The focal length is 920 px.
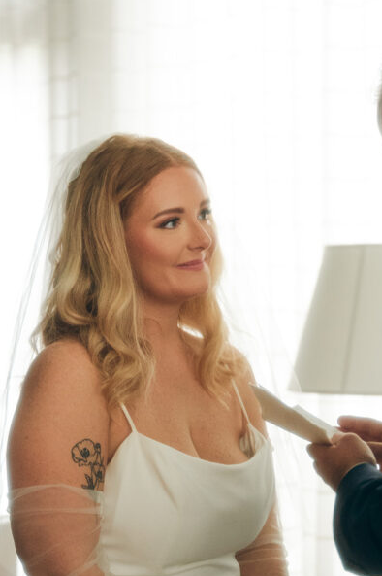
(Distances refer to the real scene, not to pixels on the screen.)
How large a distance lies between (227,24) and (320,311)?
1.27 m

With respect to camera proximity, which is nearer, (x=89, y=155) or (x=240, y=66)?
(x=89, y=155)

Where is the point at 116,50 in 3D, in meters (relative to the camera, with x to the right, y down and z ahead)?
(-0.25, -0.81, 3.13)

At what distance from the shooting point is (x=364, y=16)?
2.85 metres

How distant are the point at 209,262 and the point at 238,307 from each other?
15cm

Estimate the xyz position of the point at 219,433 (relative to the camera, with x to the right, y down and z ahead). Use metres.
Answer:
(0.06, 0.28, 1.80)

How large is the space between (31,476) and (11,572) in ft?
2.26

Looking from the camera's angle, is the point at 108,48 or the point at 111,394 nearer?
the point at 111,394

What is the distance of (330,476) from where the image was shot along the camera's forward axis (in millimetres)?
1478

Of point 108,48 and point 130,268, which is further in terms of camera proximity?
point 108,48

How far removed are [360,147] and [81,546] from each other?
1.70 meters

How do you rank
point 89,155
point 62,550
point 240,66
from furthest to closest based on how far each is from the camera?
point 240,66 → point 89,155 → point 62,550

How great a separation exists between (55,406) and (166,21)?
6.09 ft

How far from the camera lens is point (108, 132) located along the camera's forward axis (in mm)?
3137

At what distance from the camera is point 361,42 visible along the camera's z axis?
2847 mm

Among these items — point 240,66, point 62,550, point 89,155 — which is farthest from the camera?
point 240,66

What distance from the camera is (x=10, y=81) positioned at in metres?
3.38

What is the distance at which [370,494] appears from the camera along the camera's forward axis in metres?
1.30

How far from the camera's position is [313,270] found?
289 centimetres

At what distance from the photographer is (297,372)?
2149mm

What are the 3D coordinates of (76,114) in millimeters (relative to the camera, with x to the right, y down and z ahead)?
(-397, -601, 3190)

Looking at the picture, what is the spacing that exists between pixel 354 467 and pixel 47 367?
57cm

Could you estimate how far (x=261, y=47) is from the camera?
2.94m
